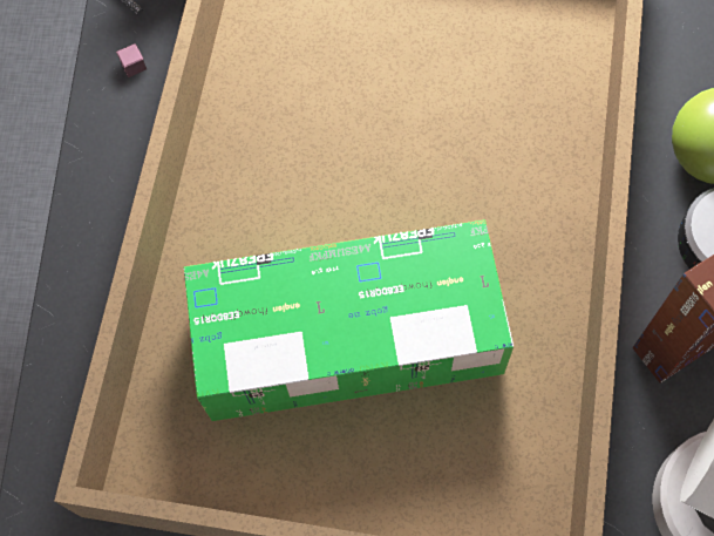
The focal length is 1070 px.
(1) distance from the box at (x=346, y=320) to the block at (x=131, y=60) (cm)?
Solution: 35.1 centimetres
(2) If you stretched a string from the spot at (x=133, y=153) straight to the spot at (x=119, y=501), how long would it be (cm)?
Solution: 34.0 centimetres
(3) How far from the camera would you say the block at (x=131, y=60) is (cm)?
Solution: 99.9 centimetres
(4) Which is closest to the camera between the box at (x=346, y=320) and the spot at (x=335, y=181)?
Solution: the box at (x=346, y=320)
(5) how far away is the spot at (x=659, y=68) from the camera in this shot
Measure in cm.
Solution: 100.2 centimetres
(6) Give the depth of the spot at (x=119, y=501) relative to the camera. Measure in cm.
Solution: 79.1 centimetres
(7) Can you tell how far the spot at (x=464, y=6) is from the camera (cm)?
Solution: 103.0 centimetres
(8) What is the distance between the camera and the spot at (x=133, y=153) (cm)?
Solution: 98.4 centimetres
